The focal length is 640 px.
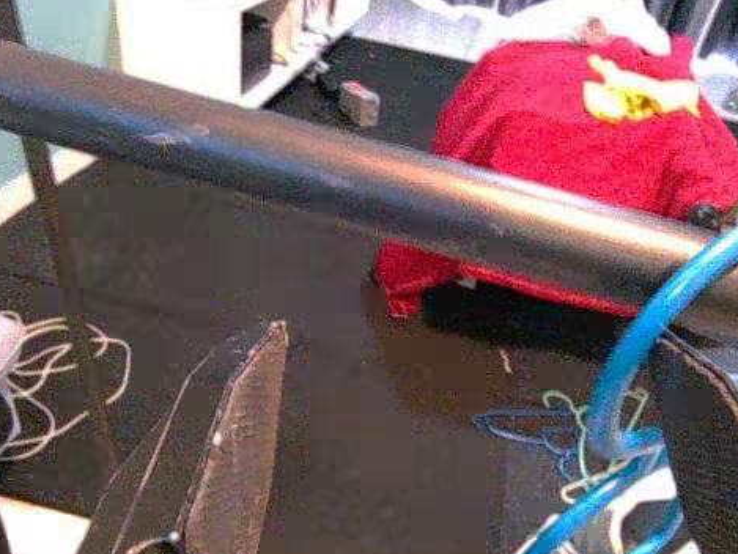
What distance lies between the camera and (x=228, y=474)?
80 mm

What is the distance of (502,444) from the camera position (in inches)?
45.83

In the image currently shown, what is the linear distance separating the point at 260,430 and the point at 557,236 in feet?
0.204

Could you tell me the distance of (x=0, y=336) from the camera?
0.956 m

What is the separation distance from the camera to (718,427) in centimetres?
8.2

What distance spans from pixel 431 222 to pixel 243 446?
0.058 meters

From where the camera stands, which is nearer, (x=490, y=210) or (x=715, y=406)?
(x=715, y=406)

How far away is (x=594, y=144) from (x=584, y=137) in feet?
0.070

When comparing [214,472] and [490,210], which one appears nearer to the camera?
[214,472]

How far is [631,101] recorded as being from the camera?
1.228 meters

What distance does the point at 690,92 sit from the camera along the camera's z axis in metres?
1.266

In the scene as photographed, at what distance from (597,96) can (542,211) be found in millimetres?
1252

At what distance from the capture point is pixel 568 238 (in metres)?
0.115

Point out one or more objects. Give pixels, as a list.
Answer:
- blue hanger [638, 345]

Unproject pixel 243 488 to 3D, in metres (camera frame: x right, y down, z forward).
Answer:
(-0.016, 0.027, 0.085)

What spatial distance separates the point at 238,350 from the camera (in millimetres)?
95

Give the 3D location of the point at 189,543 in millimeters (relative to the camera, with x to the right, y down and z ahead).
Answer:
(-18, 28, 69)

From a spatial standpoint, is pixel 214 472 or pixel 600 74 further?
pixel 600 74
